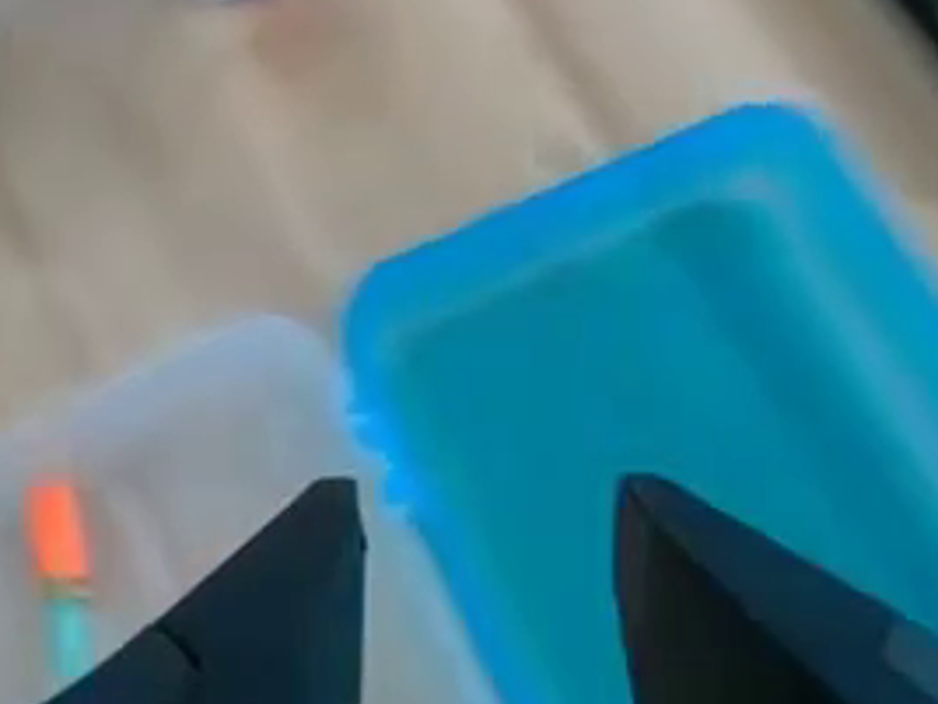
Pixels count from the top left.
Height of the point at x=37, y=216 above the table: 0.0 cm
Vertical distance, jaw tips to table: 17.2 cm
